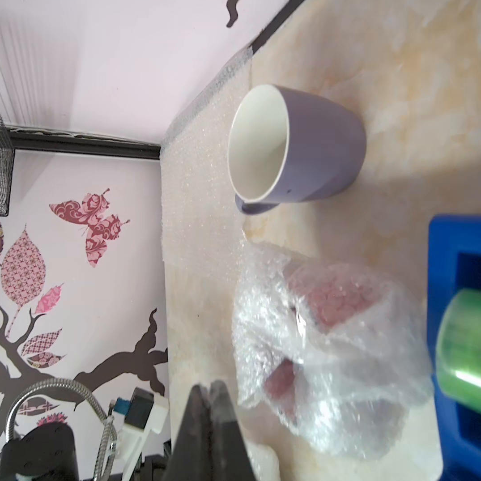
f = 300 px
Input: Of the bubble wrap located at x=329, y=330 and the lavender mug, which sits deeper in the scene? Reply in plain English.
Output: I'd go with the lavender mug.
